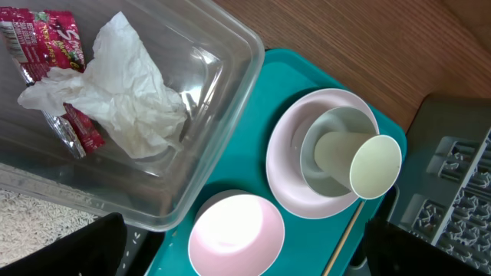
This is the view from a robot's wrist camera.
quick check: the red wrapper at 46,38 left or right of the tool tip
Left.
In the picture from the camera on the wrist, what's the up/down difference between the red wrapper at 46,38 and the gripper's direction line?
Up by 0.056 metres.
Would the hand remain short of the red wrapper at 46,38 following a 0.1 metres forward move along its axis?
Yes.
